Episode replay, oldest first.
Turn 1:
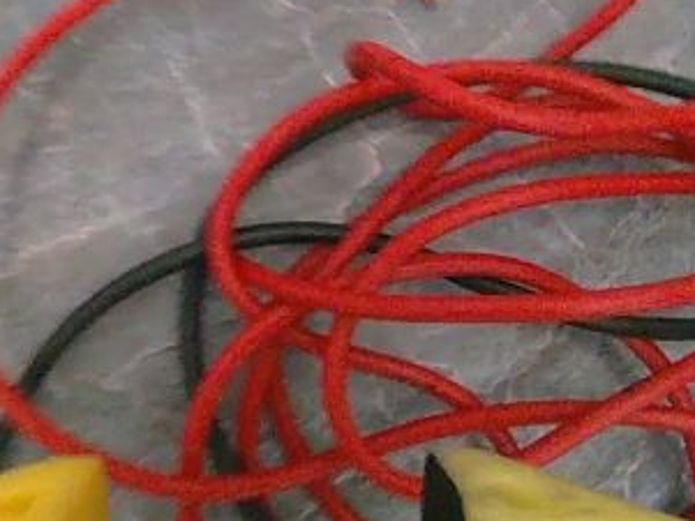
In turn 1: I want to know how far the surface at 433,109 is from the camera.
About 14.1 cm.
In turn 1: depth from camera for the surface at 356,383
About 14.1 cm.
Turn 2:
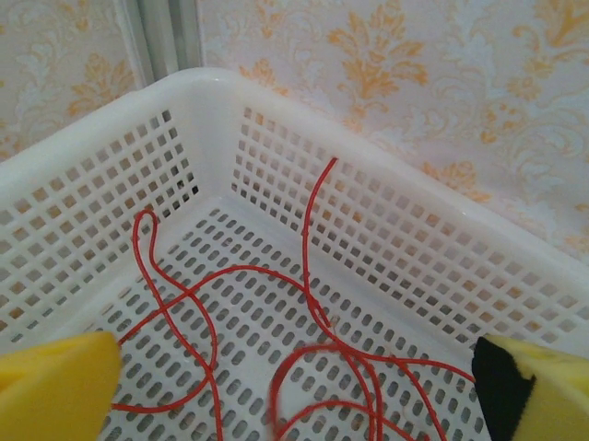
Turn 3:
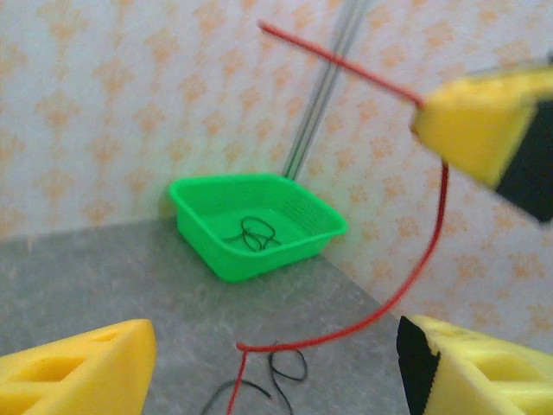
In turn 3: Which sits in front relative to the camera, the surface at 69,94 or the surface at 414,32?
The surface at 69,94.
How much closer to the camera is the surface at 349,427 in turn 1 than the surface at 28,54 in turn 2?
7.5 cm.
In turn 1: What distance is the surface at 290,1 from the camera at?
About 14.1 cm.
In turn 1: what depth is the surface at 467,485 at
About 8.5 cm.
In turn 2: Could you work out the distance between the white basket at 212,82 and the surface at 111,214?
About 11.5 cm.
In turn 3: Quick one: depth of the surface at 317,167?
About 89.5 cm.
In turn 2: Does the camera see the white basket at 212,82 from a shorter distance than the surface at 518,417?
No.
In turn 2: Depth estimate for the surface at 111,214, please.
About 24.4 cm.
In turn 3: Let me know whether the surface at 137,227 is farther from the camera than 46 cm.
Yes.
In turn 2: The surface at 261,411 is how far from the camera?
About 22.6 cm.
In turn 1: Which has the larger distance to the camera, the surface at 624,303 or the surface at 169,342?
The surface at 169,342.
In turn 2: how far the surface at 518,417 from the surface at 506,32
About 15.1 cm.
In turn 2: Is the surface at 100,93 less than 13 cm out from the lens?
No.
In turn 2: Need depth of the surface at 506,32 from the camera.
About 15.5 cm.
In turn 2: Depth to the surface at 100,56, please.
About 23.5 cm.
